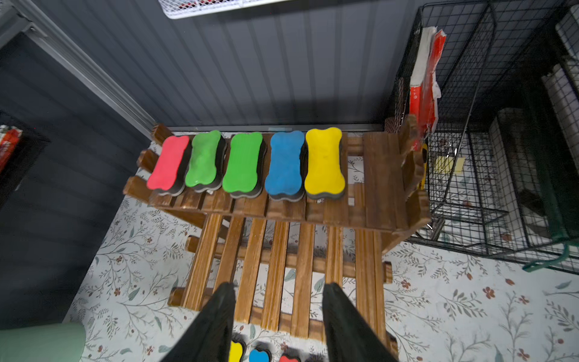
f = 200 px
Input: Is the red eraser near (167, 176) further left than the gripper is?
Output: Yes
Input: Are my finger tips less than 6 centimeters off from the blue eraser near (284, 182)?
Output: No
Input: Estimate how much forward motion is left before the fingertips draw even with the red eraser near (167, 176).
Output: 5.9 inches
